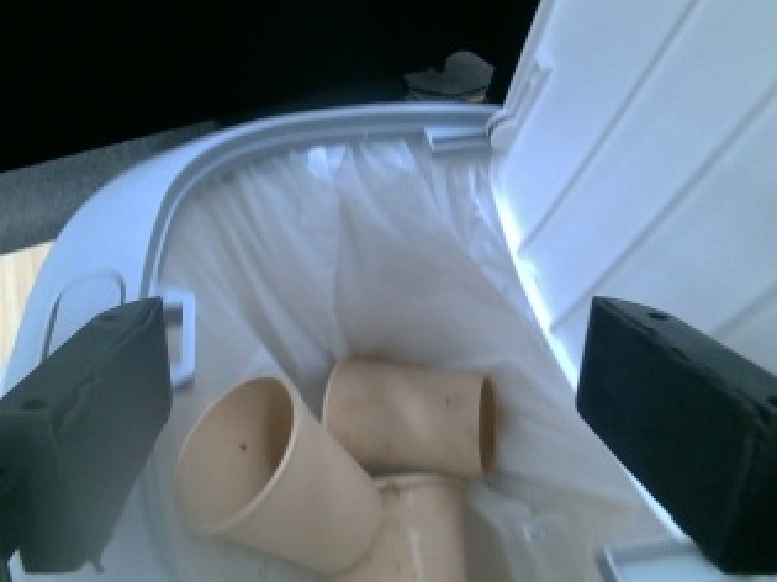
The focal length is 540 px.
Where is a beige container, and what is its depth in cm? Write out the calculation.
Location: (410, 415)
Edges: (323, 411), (495, 425)
Span in the image = sqrt((495 - 323)**2 + (425 - 411)**2) = 173 px
Actual span ~ 9.2 cm
Depth = focal length * actual span / span in the image = 540 * 9.2 / 173 = 28.7 cm
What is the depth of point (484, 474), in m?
0.28
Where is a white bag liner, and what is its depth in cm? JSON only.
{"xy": [336, 255], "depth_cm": 24.9}
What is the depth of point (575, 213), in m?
0.17
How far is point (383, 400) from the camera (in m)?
0.29
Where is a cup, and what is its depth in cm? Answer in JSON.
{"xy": [425, 496], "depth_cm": 27.5}
